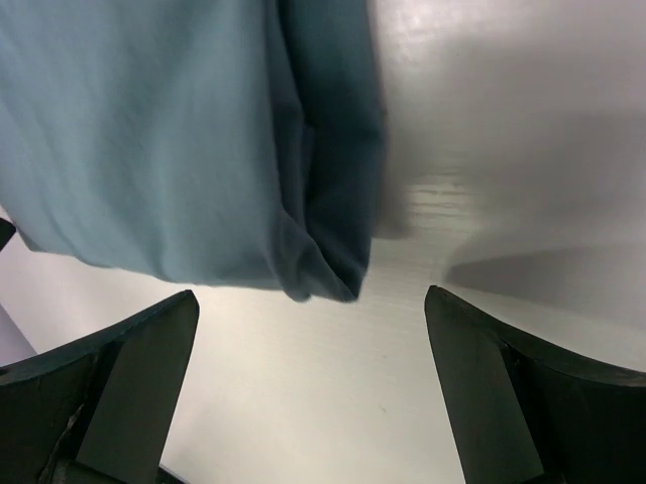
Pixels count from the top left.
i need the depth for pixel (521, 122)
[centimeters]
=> Roughly 11.4 centimeters.
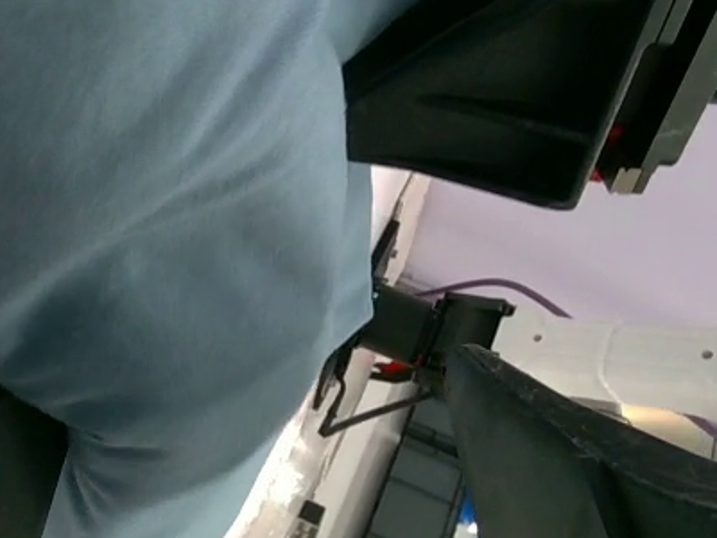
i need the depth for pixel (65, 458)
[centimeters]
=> Roughly 13.5 centimeters.
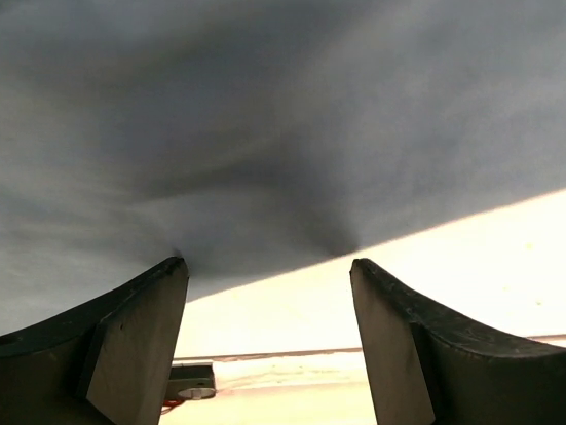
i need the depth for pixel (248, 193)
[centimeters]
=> Roughly 13.8 centimeters.
